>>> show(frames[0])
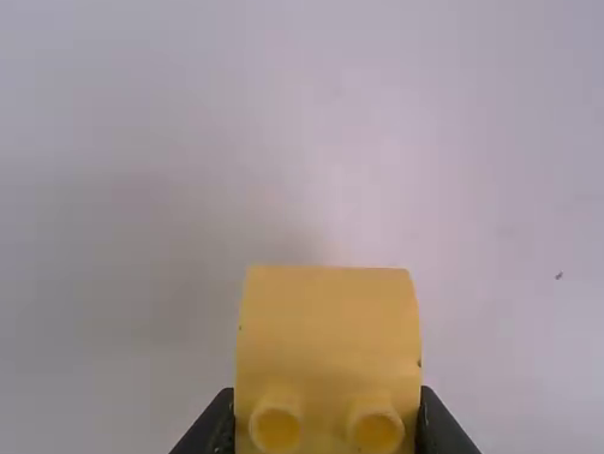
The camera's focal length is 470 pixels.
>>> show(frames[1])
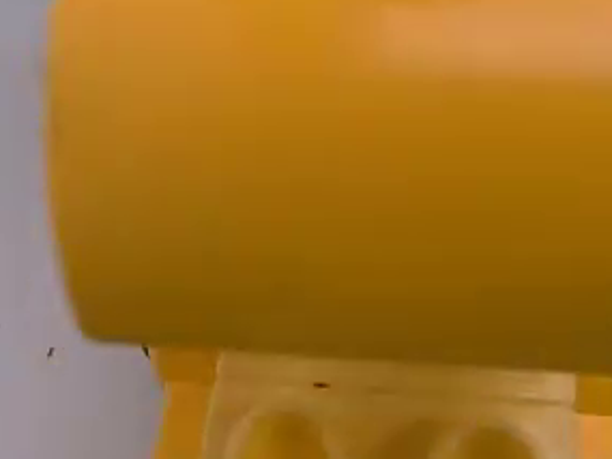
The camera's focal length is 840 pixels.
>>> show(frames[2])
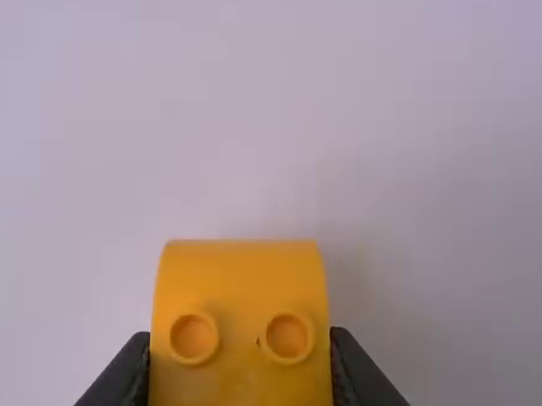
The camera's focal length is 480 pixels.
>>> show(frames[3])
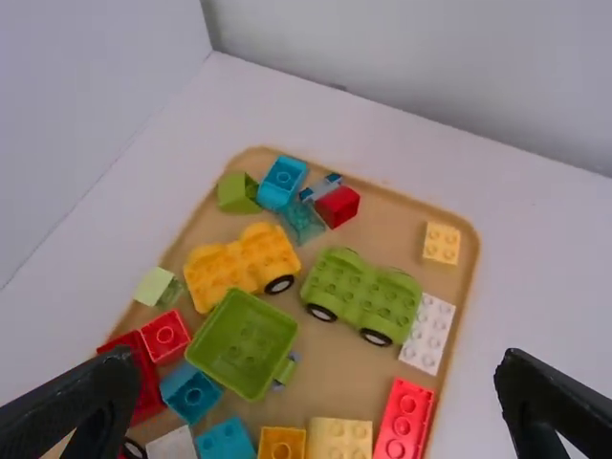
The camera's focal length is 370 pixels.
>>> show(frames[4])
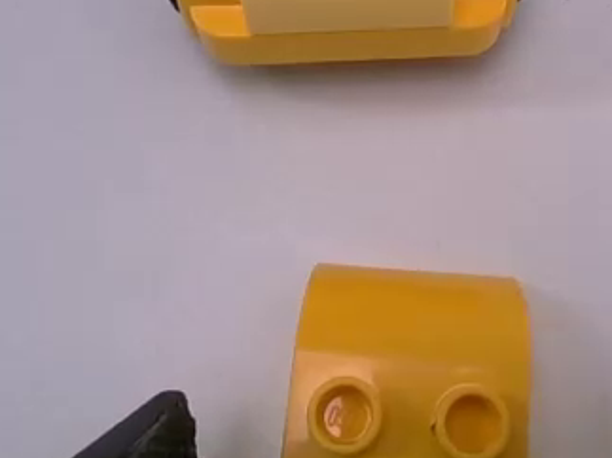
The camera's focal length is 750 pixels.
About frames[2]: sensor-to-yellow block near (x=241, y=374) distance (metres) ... 0.081
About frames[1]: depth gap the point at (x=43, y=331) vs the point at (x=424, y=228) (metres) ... 0.076
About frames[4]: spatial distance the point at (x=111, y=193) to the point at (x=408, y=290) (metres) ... 0.058
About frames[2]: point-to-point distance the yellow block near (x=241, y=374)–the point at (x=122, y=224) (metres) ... 0.077
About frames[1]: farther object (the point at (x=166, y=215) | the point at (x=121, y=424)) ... point at (x=121, y=424)
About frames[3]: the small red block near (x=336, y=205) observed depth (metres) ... 0.354
